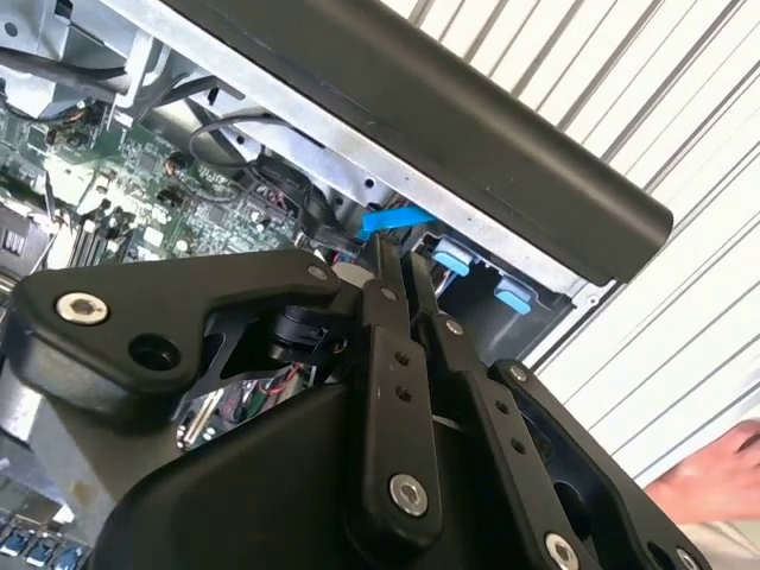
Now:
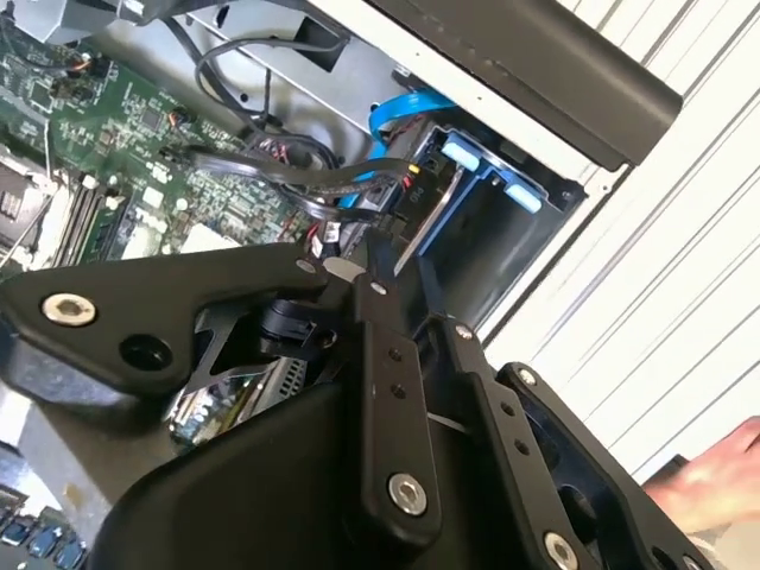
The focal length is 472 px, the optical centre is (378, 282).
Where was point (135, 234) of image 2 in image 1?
hidden
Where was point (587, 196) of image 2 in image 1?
[574, 307]
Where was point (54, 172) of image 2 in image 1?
[54, 213]
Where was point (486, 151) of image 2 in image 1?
[477, 256]
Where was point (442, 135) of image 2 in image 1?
[433, 241]
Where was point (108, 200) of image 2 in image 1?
[109, 243]
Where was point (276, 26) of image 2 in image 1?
[268, 108]
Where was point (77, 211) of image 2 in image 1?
[80, 250]
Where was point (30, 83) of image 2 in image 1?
[26, 127]
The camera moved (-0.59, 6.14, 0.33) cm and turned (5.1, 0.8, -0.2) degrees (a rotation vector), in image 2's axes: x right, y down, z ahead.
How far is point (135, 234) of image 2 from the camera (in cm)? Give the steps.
Same point in image 1: hidden, so can't triangulate
Depth by eye ≈ 36.9 cm
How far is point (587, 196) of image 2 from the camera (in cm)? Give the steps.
Same point in image 1: (574, 307)
Lens distortion: small
With the camera's turn undone = (574, 307) rotated by (-5.1, -0.8, 0.2) degrees = (568, 350)
Disparity in y = 350 − 196 = 154 px
Pixels from centre = 350 − 282 = 68 px
Depth = (focal length × move down − pixels from centre × move ahead) / disparity = (472 × 6.14 − 68 × 0.33) / 154 = (2898.08 − 22.44) / 154 = 2875.64 / 154 = 18.7 cm
